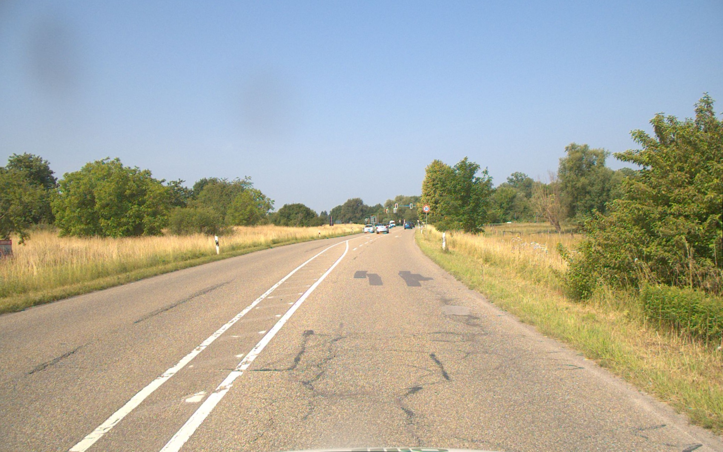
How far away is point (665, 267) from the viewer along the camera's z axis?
10765 millimetres

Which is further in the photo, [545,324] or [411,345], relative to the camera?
[545,324]

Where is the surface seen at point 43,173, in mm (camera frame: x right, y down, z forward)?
(-40987, -5824, 76842)

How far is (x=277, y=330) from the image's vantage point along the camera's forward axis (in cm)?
876

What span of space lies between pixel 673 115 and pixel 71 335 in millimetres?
10691

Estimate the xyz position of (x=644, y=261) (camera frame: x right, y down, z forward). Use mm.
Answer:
(4717, 643, 10358)

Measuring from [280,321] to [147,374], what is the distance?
11.6 ft

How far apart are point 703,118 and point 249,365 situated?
30.5 ft

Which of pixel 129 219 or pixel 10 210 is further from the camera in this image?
pixel 129 219

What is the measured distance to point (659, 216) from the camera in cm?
1033

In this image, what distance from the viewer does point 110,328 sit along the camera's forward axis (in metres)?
8.80

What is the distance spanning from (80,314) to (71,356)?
354cm

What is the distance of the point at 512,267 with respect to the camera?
2000 centimetres

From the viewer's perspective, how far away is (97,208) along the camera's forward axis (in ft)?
167

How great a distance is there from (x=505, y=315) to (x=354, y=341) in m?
3.70

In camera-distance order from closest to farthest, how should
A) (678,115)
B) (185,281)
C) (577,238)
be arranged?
(678,115) → (577,238) → (185,281)

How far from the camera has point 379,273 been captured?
18653 mm

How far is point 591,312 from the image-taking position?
416 inches

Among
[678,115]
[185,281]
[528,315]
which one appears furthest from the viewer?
[185,281]

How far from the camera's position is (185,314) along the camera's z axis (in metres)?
10.3

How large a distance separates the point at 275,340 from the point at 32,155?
80.7 meters

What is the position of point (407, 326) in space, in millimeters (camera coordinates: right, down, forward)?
(608, 1507, 9275)
